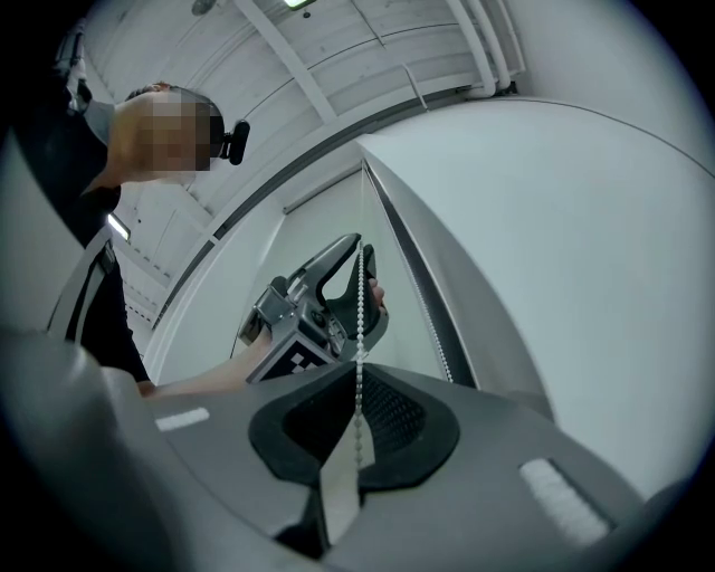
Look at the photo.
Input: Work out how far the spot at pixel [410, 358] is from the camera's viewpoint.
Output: 28.7 cm
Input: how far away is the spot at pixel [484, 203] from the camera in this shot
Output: 11.5 cm
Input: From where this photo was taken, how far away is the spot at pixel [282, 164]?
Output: 105.1 cm
